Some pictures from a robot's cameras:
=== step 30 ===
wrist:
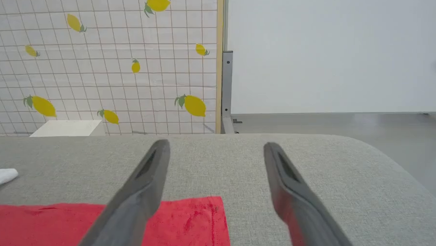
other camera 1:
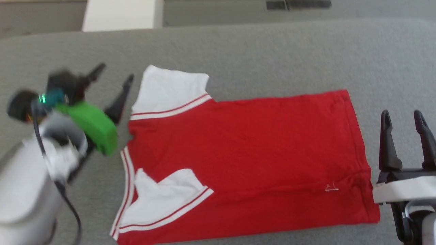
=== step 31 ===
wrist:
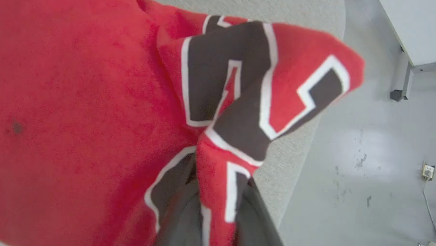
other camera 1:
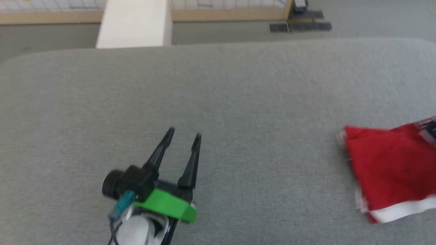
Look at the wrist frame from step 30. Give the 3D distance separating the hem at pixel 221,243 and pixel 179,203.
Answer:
around 68 mm
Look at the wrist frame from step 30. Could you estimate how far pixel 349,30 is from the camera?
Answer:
around 974 mm
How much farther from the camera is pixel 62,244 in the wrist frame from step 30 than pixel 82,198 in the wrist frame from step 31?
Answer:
123 mm
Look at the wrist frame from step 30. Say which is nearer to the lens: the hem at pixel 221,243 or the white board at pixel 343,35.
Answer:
the hem
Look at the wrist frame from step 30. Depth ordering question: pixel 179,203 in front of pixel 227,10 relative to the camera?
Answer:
yes
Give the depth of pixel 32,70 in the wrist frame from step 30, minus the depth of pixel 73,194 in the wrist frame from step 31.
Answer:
723 mm
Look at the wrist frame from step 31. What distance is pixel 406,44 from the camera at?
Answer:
around 1117 mm
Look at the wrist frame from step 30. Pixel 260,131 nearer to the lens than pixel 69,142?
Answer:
no
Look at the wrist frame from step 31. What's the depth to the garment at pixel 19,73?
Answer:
around 99 mm
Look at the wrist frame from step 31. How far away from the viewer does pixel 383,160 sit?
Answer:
around 1125 mm
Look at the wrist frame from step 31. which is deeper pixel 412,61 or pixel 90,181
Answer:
pixel 412,61
